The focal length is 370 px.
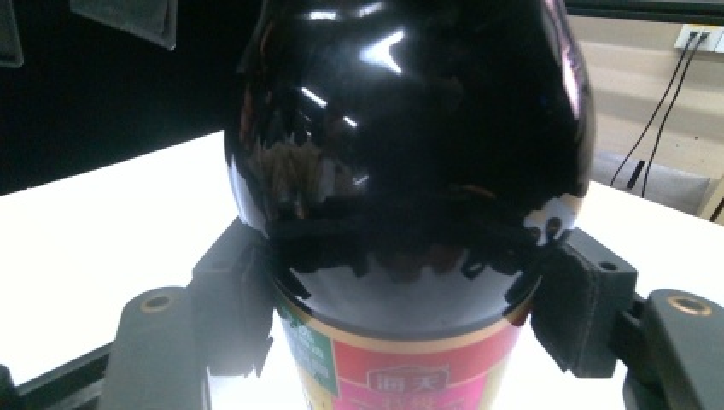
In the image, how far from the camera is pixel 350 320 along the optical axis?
0.064 meters

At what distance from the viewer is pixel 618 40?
43.55 inches

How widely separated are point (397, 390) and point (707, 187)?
1.498 meters

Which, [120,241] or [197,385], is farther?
[120,241]

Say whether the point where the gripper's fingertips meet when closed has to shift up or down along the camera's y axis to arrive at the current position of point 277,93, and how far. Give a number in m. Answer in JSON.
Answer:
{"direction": "up", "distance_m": 0.024}

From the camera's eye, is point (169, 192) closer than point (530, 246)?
No

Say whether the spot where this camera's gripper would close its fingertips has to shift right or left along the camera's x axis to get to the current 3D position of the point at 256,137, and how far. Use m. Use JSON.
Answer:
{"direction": "left", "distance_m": 0.025}

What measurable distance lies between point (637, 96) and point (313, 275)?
1.416m

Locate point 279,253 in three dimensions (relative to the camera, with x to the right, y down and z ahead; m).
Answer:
(-0.014, 0.008, 0.064)

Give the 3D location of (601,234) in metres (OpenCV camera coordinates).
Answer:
(0.198, 0.024, 0.301)

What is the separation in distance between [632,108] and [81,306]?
1.430 m

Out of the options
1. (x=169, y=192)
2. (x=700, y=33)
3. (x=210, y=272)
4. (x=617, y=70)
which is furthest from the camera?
(x=617, y=70)

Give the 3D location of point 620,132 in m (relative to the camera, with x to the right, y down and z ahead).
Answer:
(0.853, -0.241, 1.205)

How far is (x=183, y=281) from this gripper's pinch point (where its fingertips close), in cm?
19.9

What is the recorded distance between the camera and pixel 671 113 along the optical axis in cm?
108.7

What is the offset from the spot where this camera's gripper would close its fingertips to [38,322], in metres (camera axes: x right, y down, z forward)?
(-0.212, 0.065, 0.119)

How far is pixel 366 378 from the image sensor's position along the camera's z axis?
0.072 metres

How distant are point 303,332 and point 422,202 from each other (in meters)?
0.040

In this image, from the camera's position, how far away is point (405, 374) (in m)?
0.070

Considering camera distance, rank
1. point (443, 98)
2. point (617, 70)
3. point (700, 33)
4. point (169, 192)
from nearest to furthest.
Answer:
point (443, 98) → point (169, 192) → point (700, 33) → point (617, 70)

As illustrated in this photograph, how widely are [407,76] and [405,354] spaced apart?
4.7cm

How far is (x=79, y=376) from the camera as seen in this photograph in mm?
61

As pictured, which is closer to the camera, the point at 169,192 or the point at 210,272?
the point at 210,272

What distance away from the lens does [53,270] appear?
0.270 metres

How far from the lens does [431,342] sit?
6.5 cm

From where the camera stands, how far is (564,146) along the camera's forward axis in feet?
0.172

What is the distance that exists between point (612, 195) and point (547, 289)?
0.329 meters
